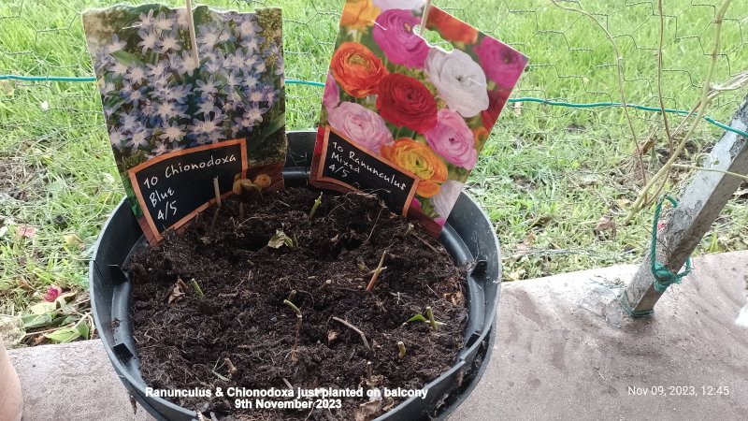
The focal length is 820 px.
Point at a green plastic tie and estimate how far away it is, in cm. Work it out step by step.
Pixel: (658, 267)
Edge pixels: (659, 199), (664, 291)
Apparent span = √((664 − 659)² + (291 − 199)²) = 92 px
Actual span ≈ 8.0 cm
Depth = focal length × actual span / apparent span = 820 × 8.0 / 92 = 71.3 cm
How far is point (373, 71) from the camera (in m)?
0.594
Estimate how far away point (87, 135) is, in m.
0.956
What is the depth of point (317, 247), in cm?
65.8
